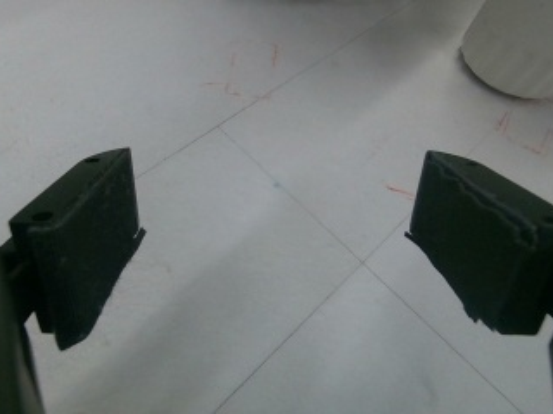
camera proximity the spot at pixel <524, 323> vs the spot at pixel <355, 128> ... The spot at pixel <524, 323>.
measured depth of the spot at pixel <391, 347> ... 0.140 metres.
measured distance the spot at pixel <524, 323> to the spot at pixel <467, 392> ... 0.073 metres.
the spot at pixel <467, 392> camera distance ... 0.136 metres.
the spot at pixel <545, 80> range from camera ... 0.199 metres.
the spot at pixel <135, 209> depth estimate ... 0.101 metres.
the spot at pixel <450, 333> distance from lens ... 0.146 metres.
